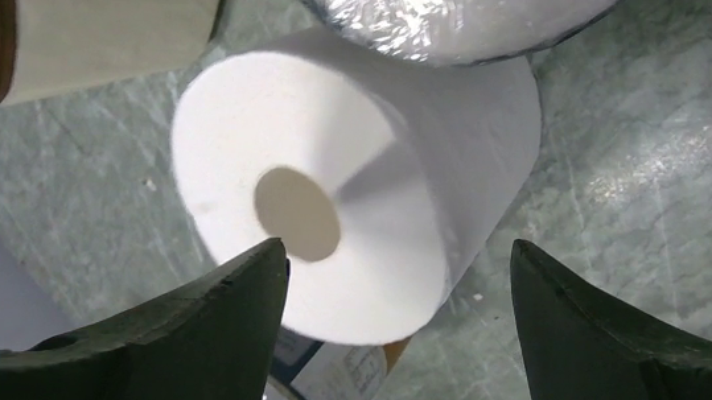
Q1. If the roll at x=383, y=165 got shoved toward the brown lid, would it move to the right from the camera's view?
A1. no

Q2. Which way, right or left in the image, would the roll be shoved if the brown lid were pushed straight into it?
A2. right

